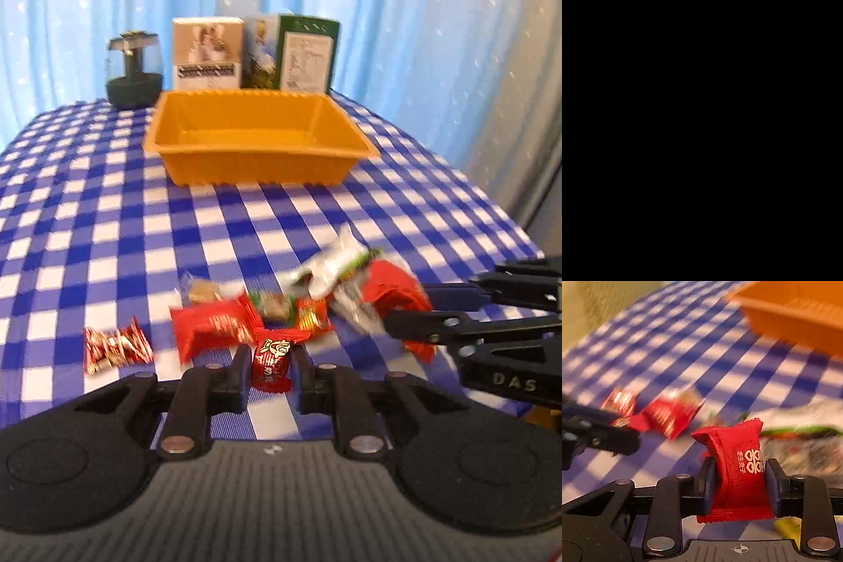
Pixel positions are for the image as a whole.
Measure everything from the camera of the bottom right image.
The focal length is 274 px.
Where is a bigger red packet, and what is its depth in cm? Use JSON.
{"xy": [741, 468], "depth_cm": 12.8}
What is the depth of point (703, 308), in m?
0.511
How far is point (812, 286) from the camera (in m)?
0.472
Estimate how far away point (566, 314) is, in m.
1.124
